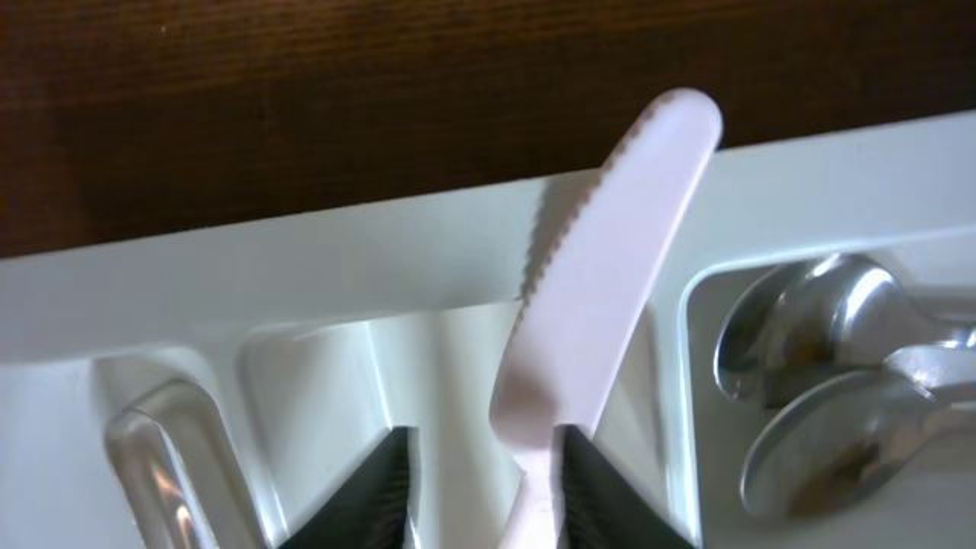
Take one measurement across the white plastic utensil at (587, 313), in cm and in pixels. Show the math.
Actual span ≈ 1.9 cm
Edge pixels: (528, 290), (632, 332)
Span in pixels = √((632 − 528)² + (332 − 290)²) = 112 px
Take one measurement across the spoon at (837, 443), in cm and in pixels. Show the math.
Actual span ≈ 6.0 cm
Edge pixels: (742, 498), (935, 388)
Span in pixels = √((935 − 742)² + (498 − 388)²) = 222 px
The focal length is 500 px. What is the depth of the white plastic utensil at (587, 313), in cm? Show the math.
Depth = focal length × actual span / span in pixels = 500 × 1.9 / 112 = 8.5 cm
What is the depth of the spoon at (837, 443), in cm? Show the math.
Depth = focal length × actual span / span in pixels = 500 × 6.0 / 222 = 13.5 cm
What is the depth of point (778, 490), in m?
0.134
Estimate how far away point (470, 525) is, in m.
0.156
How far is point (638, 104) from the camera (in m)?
0.126
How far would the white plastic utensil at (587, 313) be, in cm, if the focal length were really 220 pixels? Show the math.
Depth = focal length × actual span / span in pixels = 220 × 1.9 / 112 = 3.7 cm
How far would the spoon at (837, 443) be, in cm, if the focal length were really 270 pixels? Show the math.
Depth = focal length × actual span / span in pixels = 270 × 6.0 / 222 = 7.3 cm
